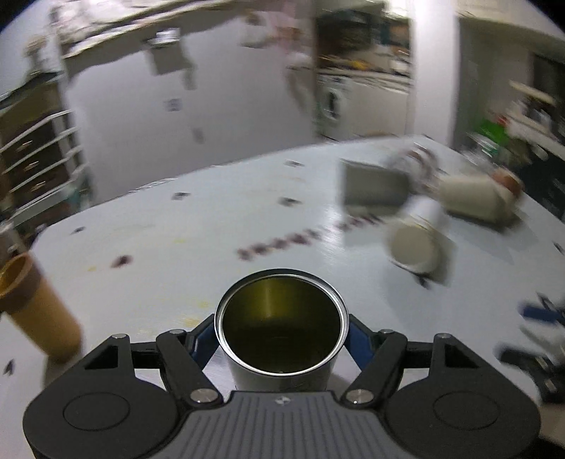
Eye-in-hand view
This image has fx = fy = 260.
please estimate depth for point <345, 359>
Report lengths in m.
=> 0.216 m
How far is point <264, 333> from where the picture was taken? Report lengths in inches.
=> 6.9 in
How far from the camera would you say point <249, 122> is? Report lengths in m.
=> 1.078 m
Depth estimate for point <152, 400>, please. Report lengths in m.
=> 0.054 m
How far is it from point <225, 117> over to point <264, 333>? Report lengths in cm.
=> 111.0 cm
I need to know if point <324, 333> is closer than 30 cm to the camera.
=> yes
